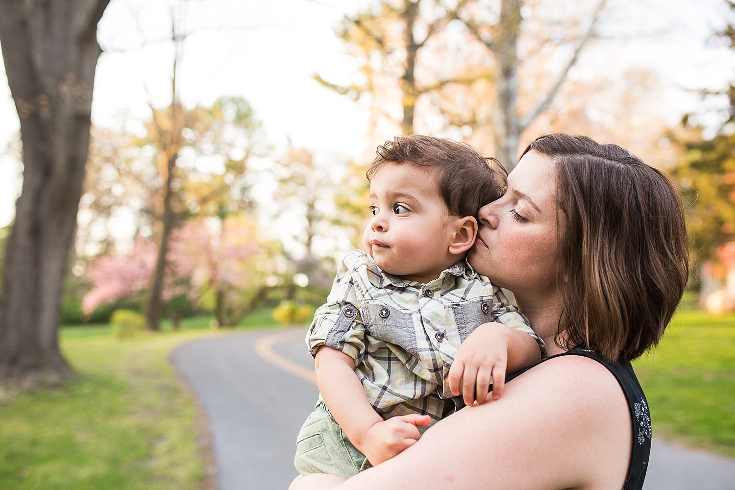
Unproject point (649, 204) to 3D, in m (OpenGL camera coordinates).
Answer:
(0.68, 0.10, -1.38)

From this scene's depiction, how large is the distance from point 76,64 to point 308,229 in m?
25.7

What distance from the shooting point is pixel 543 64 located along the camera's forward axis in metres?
13.1

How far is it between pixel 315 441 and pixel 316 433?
0.02 meters

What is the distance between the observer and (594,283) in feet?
4.30

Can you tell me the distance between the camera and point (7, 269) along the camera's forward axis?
8648 mm

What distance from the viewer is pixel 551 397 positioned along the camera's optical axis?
1175 millimetres

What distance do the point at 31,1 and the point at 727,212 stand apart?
60.3ft

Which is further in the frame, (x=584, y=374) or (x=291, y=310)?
(x=291, y=310)

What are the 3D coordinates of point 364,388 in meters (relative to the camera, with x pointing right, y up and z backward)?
(-0.01, -0.36, -1.43)

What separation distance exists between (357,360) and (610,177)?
0.77 m

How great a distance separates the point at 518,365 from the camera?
1.37 meters

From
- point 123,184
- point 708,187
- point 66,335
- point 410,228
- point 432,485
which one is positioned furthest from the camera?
point 123,184

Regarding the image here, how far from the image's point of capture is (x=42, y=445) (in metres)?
6.44

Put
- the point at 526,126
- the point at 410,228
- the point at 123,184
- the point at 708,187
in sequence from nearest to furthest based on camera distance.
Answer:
1. the point at 410,228
2. the point at 526,126
3. the point at 708,187
4. the point at 123,184

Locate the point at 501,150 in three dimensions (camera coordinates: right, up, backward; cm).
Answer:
(184, 129, -777)

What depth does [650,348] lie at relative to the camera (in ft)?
4.82

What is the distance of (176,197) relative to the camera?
26.3 meters

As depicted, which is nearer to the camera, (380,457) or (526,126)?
(380,457)

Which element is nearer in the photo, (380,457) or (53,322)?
(380,457)

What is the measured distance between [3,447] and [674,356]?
12.2m

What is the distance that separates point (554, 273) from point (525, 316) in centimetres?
18

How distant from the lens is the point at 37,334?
884cm
